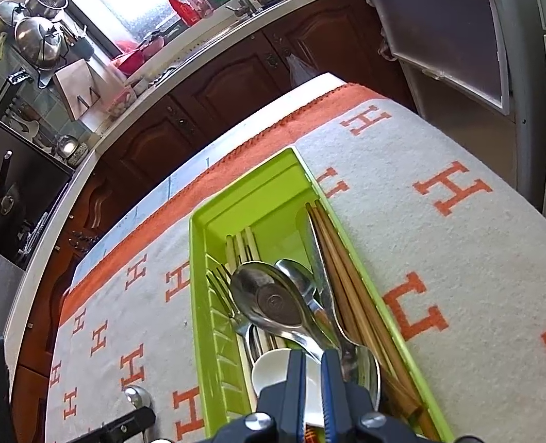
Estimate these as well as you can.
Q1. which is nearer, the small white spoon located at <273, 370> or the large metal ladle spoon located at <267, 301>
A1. The small white spoon, I think.

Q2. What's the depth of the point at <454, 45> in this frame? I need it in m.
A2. Somewhere near 0.578 m.

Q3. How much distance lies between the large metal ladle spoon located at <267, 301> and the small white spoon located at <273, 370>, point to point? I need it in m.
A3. Roughly 0.048 m.

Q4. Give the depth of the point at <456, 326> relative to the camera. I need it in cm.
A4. Depth: 14.9 cm.

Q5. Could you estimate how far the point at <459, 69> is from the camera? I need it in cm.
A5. 61.8 cm from the camera.

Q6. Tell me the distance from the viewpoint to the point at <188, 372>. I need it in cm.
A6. Around 24.1 cm.

